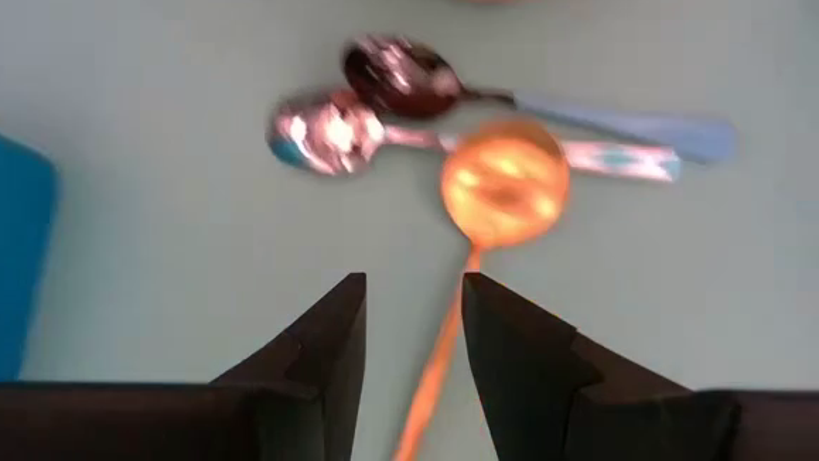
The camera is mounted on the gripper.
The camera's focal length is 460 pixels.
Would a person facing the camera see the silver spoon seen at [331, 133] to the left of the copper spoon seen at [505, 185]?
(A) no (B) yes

A

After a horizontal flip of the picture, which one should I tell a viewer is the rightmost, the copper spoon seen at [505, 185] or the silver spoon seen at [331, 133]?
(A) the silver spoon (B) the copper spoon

A

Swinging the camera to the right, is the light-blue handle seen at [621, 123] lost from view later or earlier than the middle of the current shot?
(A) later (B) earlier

A

